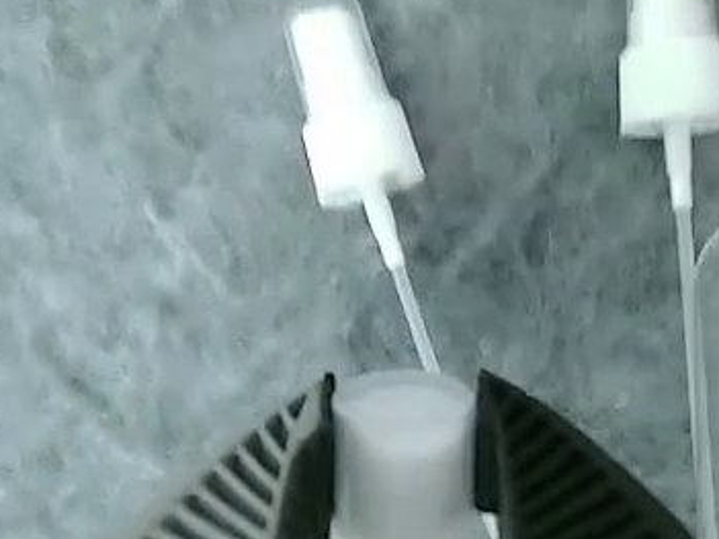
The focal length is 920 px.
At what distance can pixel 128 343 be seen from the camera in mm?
211

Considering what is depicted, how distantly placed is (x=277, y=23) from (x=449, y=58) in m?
0.039

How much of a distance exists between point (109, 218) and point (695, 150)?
129 mm

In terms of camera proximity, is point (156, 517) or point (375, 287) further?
point (375, 287)

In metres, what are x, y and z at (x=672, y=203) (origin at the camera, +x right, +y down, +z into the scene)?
(0.066, -0.014, 0.191)

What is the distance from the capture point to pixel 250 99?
20.9 cm

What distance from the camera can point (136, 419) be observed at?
20.9 centimetres

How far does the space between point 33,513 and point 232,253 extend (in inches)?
2.85

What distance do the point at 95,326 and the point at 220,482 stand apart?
0.359ft

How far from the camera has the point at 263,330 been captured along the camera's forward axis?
0.205m

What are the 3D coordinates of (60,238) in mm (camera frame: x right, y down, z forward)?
(-66, -7, 215)

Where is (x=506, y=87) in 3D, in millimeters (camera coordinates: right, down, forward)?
(32, -39, 199)

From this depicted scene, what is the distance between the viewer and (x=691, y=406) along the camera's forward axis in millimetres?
187

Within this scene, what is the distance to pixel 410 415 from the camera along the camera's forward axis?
0.129 meters

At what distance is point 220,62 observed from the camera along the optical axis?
21.1cm

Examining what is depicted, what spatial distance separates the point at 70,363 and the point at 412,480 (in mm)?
112

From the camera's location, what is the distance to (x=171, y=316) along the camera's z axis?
209 mm

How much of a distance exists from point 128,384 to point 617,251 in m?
0.111

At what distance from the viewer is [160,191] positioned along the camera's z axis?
0.211 m

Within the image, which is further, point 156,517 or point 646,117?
point 646,117
